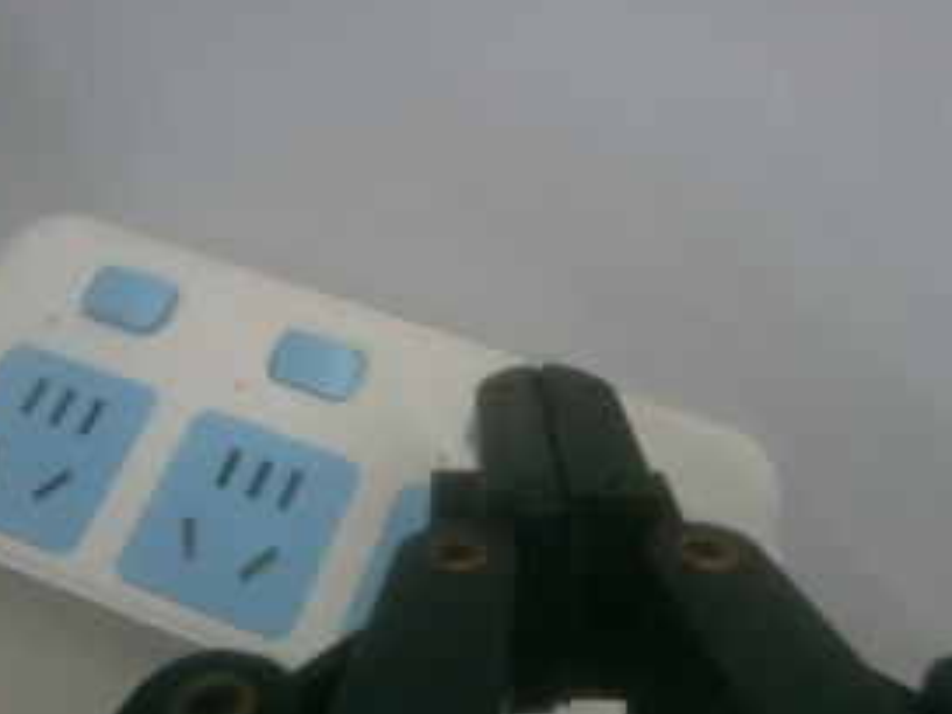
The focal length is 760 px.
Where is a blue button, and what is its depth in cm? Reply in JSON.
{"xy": [131, 299], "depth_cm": 15.4}
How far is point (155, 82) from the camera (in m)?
0.218
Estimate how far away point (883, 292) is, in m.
0.196
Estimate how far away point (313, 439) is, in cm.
14.4
